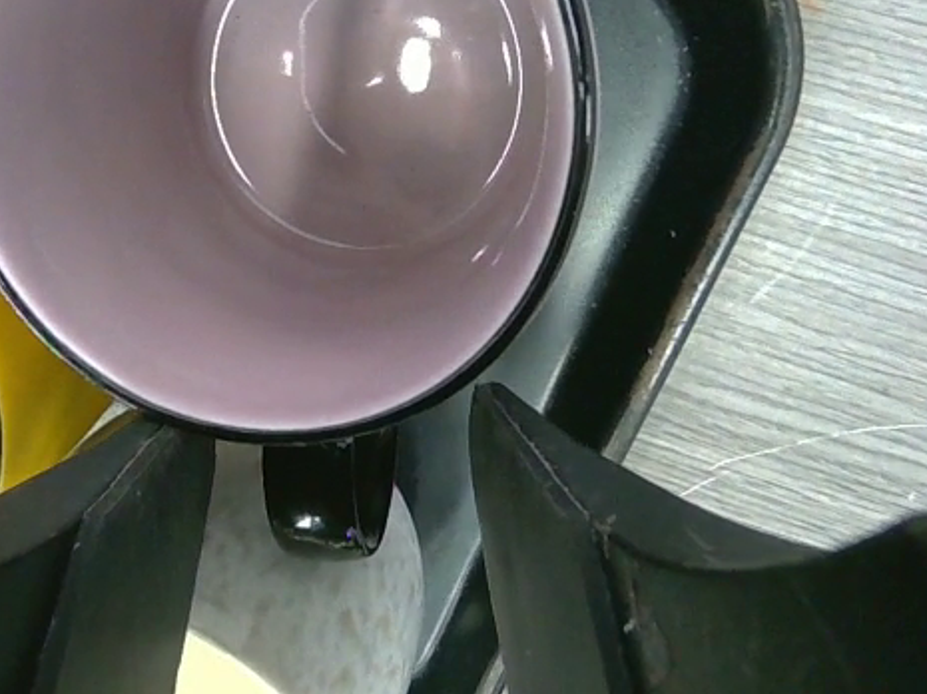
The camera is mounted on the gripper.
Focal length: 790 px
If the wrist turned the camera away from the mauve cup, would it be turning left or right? Right.
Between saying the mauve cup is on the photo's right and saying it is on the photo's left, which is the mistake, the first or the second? The first.
